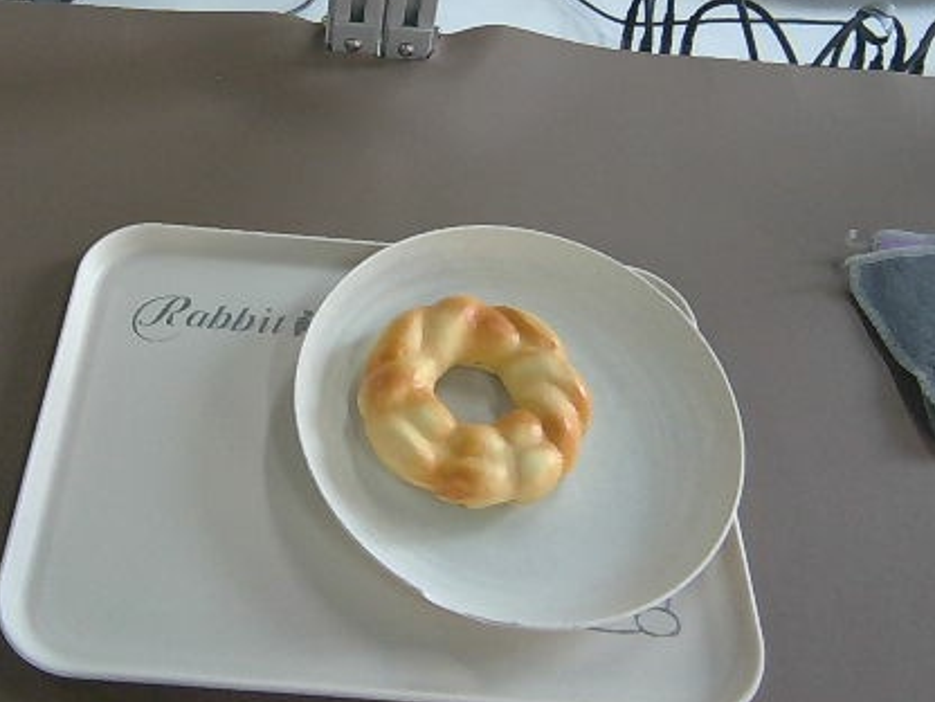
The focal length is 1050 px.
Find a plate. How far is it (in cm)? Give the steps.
Pixel: (639, 518)
Edges: (360, 265), (679, 585)
Span in pixels = √((679 − 360)² + (585 − 265)²) = 452 px
Actual span ≈ 19.8 cm
Distance = focal length × actual span / span in pixels = 1050 × 19.8 / 452 = 46.0 cm
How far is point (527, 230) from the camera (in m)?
0.524
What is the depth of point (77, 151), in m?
0.574
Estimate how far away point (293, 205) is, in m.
0.563
